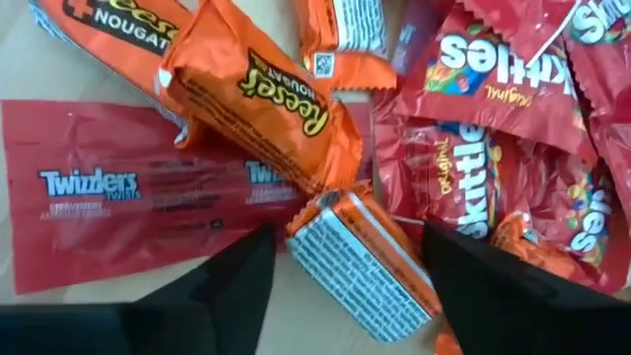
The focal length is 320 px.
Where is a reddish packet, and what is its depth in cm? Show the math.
Position in the image: (130, 205)
Endpoints: (148, 108), (162, 265)
Span in pixels = sqrt((162 - 148)^2 + (265 - 108)^2) = 158 px
Actual span: about 4.9 cm
Distance = focal length * actual span / span in pixels = 320 * 4.9 / 158 = 9.9 cm
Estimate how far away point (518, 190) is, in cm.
12.3
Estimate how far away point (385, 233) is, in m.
0.10
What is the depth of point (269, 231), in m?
0.10
